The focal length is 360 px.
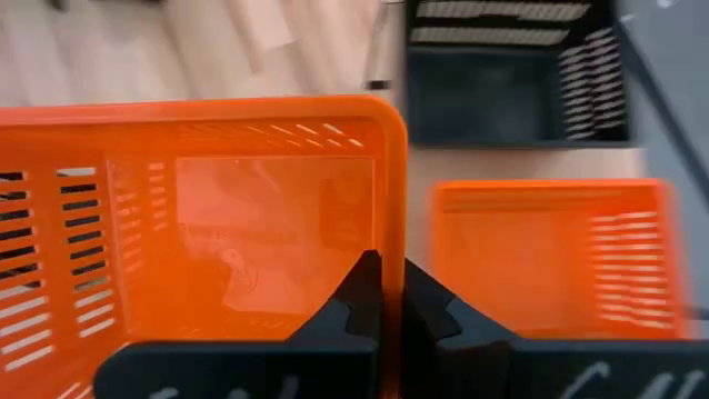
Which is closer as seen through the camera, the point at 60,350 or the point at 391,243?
the point at 391,243

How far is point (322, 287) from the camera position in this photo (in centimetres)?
16.5

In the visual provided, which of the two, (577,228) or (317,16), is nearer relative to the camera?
(577,228)

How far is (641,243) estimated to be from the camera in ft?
0.818

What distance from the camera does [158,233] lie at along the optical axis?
16.9 cm

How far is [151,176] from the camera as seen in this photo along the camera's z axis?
16.8 centimetres

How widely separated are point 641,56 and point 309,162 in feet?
5.843

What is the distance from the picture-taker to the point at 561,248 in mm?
281

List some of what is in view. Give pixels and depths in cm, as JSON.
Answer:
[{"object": "orange basket", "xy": [556, 256], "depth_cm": 28.1}]

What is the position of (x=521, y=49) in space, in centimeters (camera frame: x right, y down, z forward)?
(13.9, -12.5, 30.3)

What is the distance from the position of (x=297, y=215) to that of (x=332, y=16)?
0.379 m

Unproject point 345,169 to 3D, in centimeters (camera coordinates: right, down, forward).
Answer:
(-0.4, -1.3, 16.2)

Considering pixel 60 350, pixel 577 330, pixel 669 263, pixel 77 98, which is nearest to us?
pixel 60 350

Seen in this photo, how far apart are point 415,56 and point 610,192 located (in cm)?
17.7

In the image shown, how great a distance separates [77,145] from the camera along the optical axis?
149 millimetres

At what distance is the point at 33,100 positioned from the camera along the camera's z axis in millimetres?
422

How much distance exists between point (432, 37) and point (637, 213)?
19.7cm

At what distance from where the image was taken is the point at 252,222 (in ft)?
0.547
